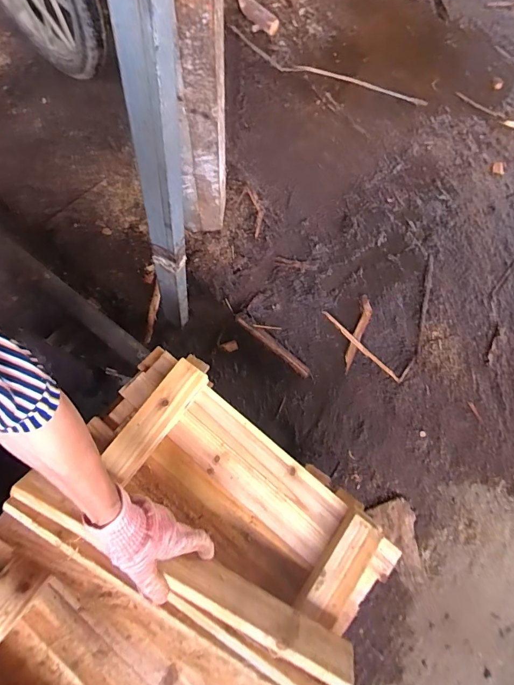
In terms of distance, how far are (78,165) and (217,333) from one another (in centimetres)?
69.0

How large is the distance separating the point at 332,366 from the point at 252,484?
0.499m

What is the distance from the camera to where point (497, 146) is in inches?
51.07

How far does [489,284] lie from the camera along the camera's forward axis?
45.13 inches

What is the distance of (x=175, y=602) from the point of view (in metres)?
0.494

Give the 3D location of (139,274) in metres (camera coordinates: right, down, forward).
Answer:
(-0.320, -0.187, 1.039)

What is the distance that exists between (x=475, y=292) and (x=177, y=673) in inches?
44.30

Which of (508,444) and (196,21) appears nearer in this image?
(196,21)

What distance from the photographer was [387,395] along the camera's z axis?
3.390 ft

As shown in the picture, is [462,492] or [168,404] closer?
[168,404]

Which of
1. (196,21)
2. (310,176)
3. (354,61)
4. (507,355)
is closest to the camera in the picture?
(196,21)

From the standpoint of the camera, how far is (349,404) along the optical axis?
3.354ft

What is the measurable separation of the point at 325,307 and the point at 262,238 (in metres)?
0.269

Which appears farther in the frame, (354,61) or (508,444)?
(354,61)

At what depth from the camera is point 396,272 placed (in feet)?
3.732

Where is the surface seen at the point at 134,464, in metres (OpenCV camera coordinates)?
(-0.185, 0.183, 0.585)

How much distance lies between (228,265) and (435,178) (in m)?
0.754

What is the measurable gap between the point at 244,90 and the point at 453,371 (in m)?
1.106

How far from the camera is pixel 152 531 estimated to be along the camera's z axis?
0.469 metres

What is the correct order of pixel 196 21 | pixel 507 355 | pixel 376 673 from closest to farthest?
pixel 196 21 → pixel 376 673 → pixel 507 355

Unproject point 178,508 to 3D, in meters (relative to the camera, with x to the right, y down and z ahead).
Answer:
(-0.123, 0.258, 0.609)

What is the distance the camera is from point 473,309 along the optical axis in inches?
44.01

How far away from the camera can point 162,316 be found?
103.0 centimetres
